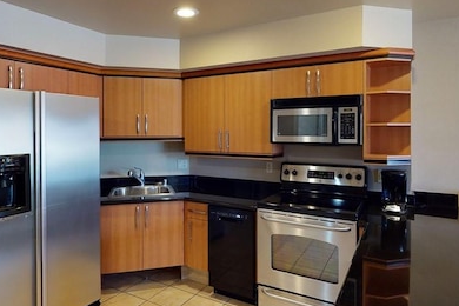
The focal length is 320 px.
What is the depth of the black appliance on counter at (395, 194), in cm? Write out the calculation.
Endpoints: (394, 169), (394, 214)
Physical span ~ 35.4 cm
Span in the image = 214 - 169 = 45 px
Depth = focal length * physical span / span in the image = 320 * 35.4 / 45 = 251.7 cm
